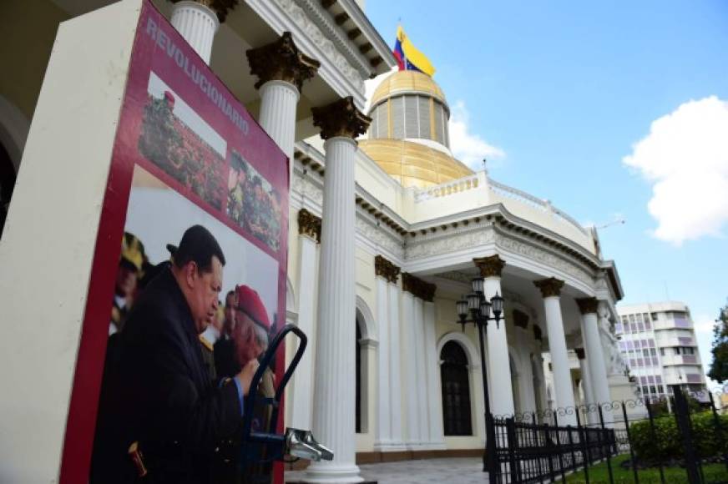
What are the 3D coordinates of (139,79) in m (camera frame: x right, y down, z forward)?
(-0.75, -0.55, 1.68)

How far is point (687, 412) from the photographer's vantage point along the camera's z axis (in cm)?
471

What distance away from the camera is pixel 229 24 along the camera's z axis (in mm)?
6262

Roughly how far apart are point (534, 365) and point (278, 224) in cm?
2247

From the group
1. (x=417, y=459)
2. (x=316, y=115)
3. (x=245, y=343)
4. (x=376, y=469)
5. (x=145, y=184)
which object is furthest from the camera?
(x=417, y=459)

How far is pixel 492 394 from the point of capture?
13.7m

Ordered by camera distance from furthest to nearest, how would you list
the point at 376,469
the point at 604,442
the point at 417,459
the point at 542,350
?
the point at 542,350, the point at 417,459, the point at 376,469, the point at 604,442

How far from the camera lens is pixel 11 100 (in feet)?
22.3

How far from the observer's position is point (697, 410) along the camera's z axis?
7.35m

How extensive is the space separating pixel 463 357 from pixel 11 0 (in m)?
15.9

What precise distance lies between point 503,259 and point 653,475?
25.1 ft

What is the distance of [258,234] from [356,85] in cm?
606

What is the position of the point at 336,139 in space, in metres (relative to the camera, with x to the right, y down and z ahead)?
(-0.40, -1.51, 7.37)

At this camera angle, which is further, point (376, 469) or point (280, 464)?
point (376, 469)

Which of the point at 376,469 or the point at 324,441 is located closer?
the point at 324,441

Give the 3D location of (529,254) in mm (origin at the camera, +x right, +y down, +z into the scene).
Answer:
(5338, 417, 16109)

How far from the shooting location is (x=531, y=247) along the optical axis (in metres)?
16.2

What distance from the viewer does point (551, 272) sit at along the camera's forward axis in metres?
16.7

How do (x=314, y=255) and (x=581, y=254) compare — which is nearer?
(x=314, y=255)

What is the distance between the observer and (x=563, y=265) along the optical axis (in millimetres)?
17391

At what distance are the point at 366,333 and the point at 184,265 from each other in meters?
12.3

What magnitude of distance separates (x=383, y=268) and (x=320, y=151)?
4.13 metres

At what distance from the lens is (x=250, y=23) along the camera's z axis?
6227mm
